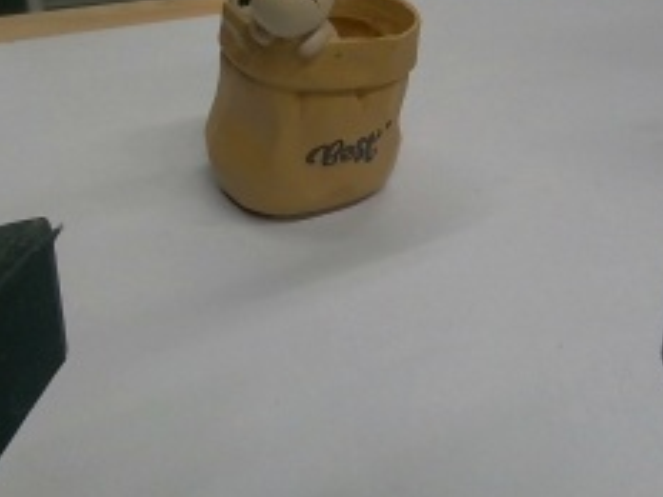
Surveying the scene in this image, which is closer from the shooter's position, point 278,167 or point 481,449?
point 481,449

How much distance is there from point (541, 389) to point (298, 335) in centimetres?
8.0

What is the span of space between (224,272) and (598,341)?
135mm

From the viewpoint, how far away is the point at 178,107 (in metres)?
0.320

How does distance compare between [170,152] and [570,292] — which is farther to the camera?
[170,152]

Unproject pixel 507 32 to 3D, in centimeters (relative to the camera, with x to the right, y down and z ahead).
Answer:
(12.7, -15.7, 44.8)

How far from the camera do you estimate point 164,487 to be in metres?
0.165

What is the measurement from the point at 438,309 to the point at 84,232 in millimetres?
138

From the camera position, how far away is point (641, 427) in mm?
198

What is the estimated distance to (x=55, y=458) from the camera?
0.167 m

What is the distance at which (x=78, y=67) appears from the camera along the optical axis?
34.3 centimetres

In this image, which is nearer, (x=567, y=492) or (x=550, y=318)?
(x=567, y=492)

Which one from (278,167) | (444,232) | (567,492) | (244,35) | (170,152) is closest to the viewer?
(567,492)

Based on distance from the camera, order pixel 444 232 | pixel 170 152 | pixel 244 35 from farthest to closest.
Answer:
pixel 170 152
pixel 444 232
pixel 244 35

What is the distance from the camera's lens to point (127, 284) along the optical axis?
218 millimetres

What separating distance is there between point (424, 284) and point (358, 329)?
0.036 m

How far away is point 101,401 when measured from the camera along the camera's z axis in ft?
0.595

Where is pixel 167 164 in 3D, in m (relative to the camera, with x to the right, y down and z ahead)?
(-0.075, -0.039, 0.279)

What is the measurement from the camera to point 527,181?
29.9 centimetres

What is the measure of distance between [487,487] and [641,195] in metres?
0.185

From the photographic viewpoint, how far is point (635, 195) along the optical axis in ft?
0.979

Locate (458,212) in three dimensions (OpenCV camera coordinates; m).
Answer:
(0.055, -0.016, 0.273)

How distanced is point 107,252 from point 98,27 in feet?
0.888
